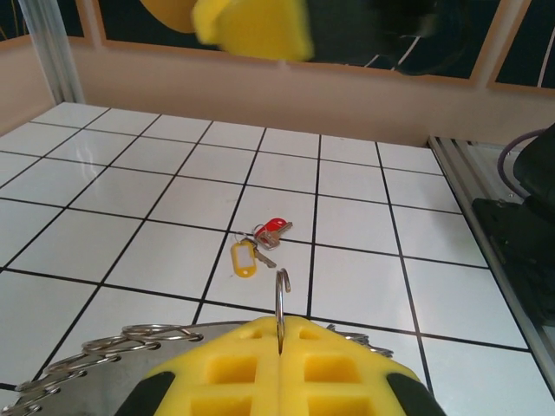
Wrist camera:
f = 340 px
the depth at pixel (234, 67)? (Unit: cm)
=> 63.2cm.
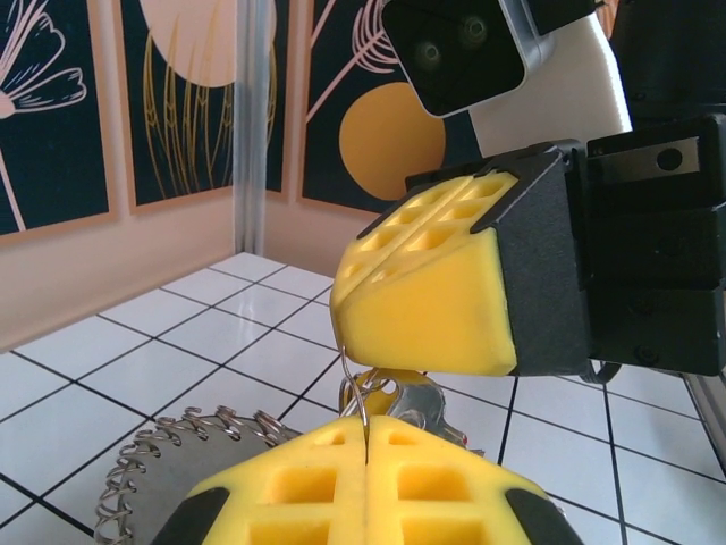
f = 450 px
the depth at pixel (154, 123)? (Unit: cm)
=> 61.8cm.
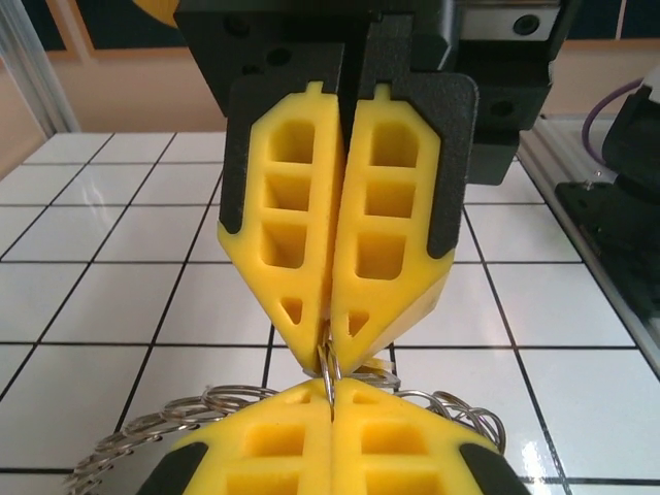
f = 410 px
the depth at pixel (128, 256)? (Unit: cm)
=> 42.5cm.
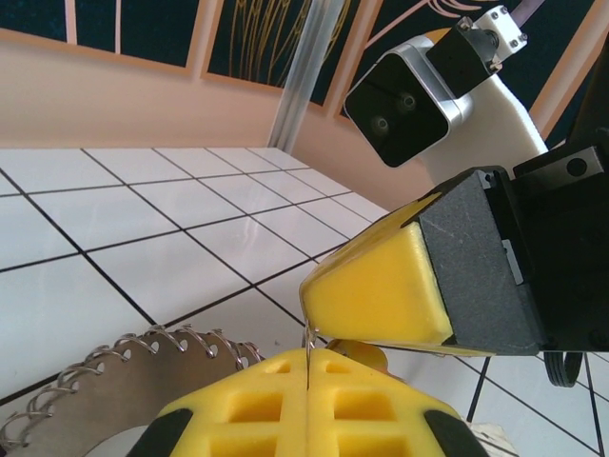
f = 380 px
the depth at pixel (127, 166)? (Unit: cm)
=> 46.1cm.
